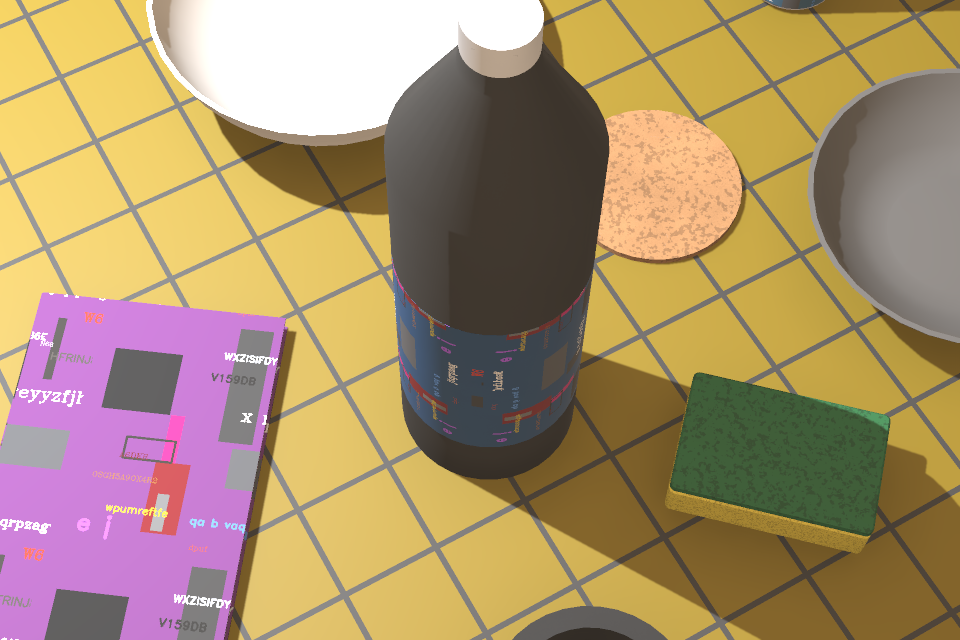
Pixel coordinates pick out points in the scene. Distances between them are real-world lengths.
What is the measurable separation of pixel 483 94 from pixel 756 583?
327 mm

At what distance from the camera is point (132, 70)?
0.955m

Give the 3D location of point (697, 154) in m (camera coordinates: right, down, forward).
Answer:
(0.120, -0.091, 0.927)

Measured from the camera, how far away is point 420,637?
800mm

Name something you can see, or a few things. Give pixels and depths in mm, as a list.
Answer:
- sponge (779, 462): 812 mm
- coaster (666, 187): 917 mm

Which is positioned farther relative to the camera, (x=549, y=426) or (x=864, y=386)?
(x=864, y=386)

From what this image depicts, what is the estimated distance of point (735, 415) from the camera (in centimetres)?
82.3

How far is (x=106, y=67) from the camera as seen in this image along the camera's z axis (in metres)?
0.956

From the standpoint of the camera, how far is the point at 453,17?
0.945 m

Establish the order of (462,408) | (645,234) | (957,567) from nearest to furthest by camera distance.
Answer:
(462,408) → (957,567) → (645,234)

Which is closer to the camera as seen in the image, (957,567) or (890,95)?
(957,567)

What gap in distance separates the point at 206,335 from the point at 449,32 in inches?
8.84

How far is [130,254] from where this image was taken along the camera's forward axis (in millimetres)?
898

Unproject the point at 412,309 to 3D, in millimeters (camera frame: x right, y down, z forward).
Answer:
(-29, -4, 717)

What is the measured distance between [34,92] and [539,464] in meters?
0.361

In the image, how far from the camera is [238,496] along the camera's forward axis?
821mm

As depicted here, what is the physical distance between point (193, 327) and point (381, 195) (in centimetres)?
12.9

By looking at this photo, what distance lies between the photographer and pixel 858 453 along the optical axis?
32.07 inches
